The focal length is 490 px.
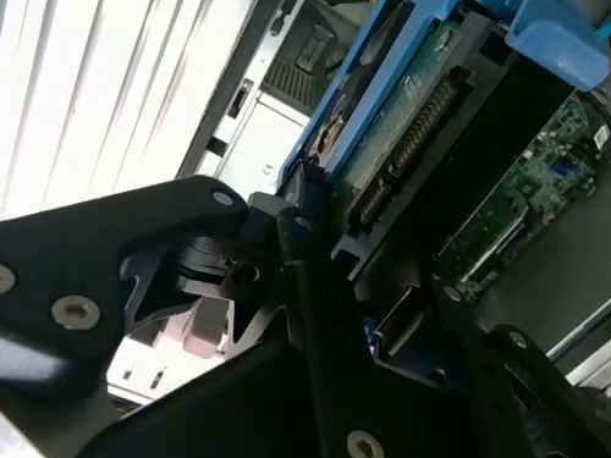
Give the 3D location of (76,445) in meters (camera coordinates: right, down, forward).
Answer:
(-0.029, 0.027, 0.061)

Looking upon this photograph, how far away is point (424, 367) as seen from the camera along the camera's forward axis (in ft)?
0.360

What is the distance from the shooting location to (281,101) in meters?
0.311

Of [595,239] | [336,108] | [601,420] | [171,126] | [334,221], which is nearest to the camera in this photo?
[601,420]

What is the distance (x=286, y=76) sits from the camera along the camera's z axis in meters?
0.344

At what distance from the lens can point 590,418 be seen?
3.78 inches

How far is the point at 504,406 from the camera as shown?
8.3 centimetres

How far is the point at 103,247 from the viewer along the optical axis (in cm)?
8.1

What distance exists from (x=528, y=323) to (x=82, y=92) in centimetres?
48.4

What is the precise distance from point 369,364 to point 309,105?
0.890ft

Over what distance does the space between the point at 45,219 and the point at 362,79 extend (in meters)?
0.128

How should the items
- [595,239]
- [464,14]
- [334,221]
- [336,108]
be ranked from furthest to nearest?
1. [595,239]
2. [336,108]
3. [334,221]
4. [464,14]

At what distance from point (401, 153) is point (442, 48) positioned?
1.09 inches

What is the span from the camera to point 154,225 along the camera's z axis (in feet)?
0.301

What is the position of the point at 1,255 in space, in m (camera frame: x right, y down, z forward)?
(-0.044, 0.004, 0.070)

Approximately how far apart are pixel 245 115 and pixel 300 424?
265 millimetres

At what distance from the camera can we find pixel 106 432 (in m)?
0.059

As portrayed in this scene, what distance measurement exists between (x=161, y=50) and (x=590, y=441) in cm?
45.8

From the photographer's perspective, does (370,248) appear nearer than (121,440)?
No

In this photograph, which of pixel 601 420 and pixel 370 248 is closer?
pixel 601 420

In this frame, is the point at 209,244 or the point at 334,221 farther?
the point at 334,221

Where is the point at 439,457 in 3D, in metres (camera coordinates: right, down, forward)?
(0.021, 0.035, 0.073)

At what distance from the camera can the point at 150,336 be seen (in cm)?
60.5
